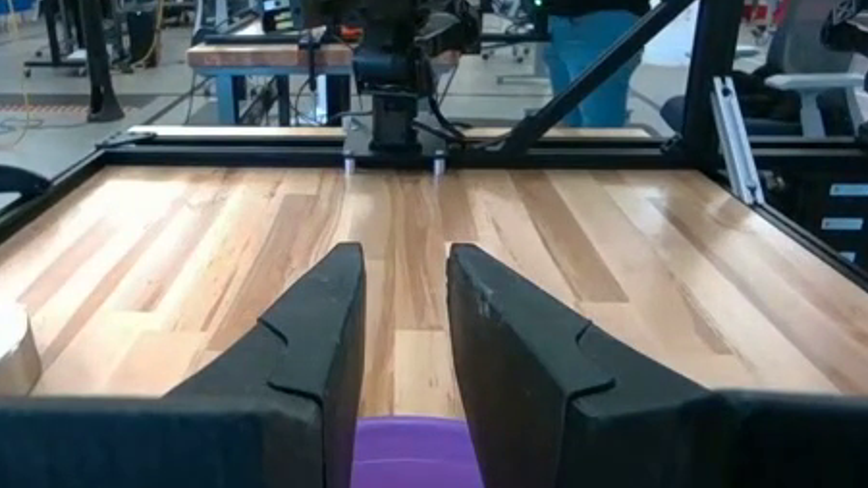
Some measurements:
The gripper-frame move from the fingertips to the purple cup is 1 cm right, 9 cm down and 5 cm forward.
